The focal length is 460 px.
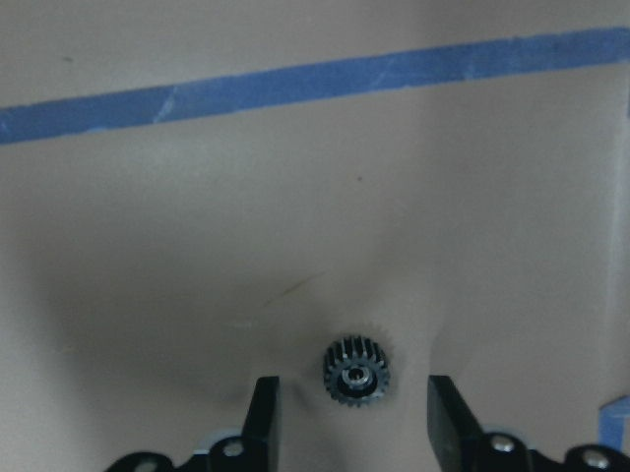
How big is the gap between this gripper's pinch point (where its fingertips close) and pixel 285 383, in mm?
24

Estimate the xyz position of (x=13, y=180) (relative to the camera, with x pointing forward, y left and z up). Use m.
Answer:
(0.136, 0.091, 0.017)

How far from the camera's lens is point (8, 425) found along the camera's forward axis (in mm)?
163

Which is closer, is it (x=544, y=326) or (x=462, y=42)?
(x=462, y=42)

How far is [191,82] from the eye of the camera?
129 mm

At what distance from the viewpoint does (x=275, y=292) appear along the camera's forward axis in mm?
150

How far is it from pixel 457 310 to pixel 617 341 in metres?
0.060

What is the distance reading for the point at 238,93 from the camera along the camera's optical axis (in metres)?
0.131

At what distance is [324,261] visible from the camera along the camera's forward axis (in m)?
0.147

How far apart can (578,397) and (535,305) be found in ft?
0.142

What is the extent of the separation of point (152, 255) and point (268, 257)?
3.7cm

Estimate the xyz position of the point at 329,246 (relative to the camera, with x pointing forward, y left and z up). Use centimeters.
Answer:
(14.6, -0.4, -0.3)

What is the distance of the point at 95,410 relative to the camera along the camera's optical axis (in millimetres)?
162

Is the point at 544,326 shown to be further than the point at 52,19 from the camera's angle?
Yes

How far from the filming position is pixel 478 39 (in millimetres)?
128

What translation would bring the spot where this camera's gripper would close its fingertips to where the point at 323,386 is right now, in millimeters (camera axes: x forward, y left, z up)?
(2, 10, 5)

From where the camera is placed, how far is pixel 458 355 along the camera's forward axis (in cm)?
15.9

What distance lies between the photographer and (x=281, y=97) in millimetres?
131

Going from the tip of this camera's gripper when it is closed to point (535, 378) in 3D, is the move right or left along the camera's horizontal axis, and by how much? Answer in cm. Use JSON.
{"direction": "right", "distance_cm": 6.6}

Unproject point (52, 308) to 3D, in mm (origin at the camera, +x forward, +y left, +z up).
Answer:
(149, 87, -23)

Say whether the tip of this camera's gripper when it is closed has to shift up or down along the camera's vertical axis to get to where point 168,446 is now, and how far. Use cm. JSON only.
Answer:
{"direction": "down", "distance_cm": 2.0}

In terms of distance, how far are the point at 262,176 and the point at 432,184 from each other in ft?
0.171

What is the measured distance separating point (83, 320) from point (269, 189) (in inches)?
3.01

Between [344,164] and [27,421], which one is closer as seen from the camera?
[344,164]

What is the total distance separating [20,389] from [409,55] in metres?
0.169
